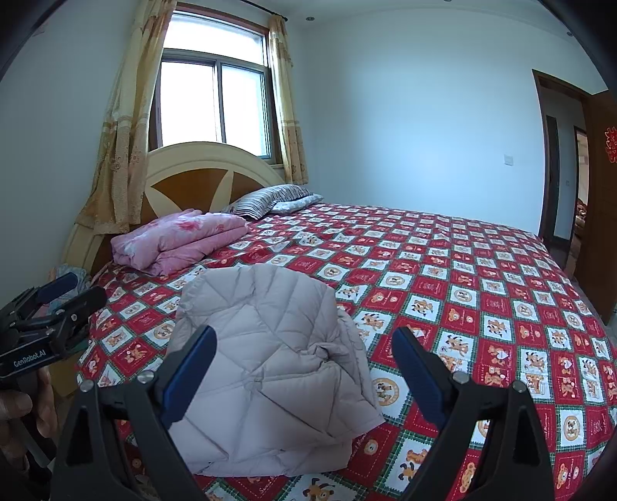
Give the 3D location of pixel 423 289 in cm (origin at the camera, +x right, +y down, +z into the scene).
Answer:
(31.2, 6.7, 54.5)

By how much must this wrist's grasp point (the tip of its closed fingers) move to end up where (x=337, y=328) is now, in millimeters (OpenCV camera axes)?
(52, 61, 210)

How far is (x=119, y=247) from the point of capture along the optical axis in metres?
0.802

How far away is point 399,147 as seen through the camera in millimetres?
1939

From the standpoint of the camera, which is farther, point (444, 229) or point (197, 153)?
point (197, 153)

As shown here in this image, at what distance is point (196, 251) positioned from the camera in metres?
0.839

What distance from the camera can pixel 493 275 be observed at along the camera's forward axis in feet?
1.840

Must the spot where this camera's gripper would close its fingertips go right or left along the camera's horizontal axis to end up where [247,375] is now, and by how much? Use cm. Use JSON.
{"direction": "left", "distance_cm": 5.8}

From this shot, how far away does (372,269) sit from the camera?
0.685 m

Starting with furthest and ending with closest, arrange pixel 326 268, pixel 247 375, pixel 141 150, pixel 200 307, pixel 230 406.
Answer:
pixel 141 150
pixel 326 268
pixel 200 307
pixel 247 375
pixel 230 406

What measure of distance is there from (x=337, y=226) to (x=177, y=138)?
123.1cm

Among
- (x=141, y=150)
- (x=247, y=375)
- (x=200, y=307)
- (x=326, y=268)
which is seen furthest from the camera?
(x=141, y=150)

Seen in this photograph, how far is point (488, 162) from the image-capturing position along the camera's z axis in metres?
1.506

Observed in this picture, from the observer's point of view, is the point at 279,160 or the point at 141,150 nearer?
the point at 141,150

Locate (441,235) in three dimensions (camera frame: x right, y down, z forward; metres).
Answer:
(0.608, -0.121, 0.895)

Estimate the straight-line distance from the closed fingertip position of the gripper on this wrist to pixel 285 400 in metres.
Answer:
0.126

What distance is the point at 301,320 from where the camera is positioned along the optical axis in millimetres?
307

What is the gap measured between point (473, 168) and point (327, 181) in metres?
1.554

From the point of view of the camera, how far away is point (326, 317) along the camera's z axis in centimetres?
32.5

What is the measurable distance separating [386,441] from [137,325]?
574 millimetres

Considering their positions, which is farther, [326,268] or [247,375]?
[326,268]

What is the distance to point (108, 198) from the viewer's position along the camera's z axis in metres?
0.847

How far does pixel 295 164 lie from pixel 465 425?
2.125 meters

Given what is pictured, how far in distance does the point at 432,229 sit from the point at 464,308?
26.49 inches

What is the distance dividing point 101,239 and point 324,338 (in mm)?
1217

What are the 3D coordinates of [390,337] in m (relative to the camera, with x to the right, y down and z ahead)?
(0.172, 0.141, 0.417)

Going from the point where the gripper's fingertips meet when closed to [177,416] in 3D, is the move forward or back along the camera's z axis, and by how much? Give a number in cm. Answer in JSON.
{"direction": "back", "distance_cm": 6.2}
